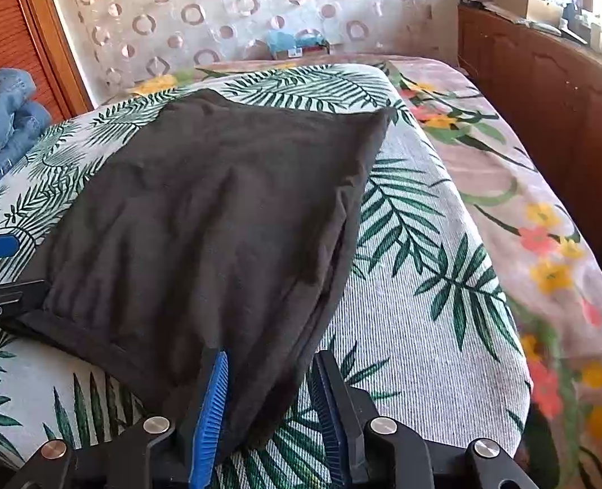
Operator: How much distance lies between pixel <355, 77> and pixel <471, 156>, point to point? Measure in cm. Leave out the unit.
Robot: 47.4
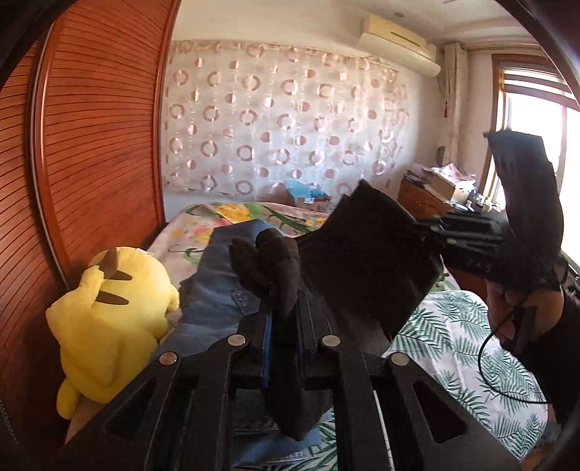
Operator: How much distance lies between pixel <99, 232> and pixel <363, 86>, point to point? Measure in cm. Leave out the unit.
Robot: 215.1
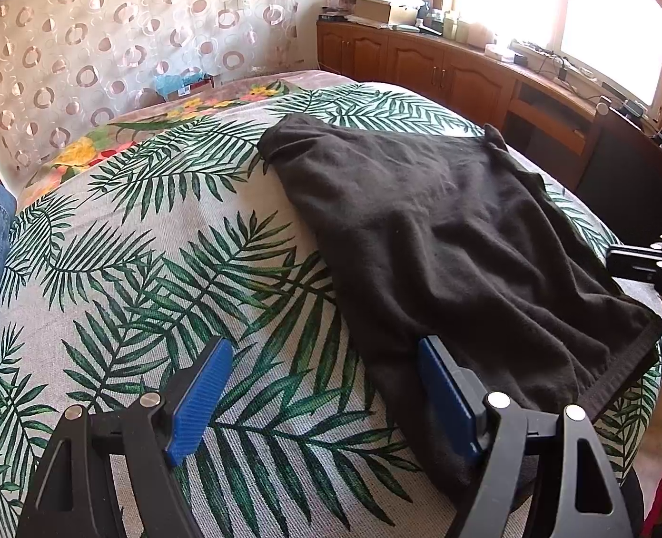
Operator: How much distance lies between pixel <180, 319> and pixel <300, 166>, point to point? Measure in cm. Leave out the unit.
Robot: 11.4
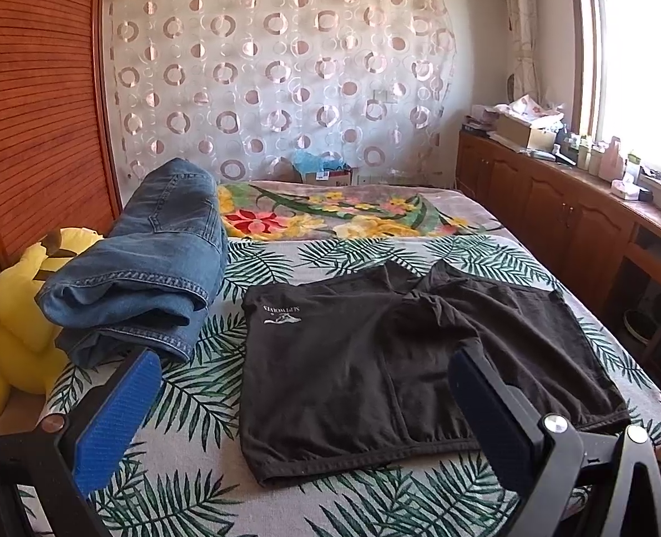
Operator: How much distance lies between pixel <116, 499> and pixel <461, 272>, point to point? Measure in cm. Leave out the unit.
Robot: 49.1
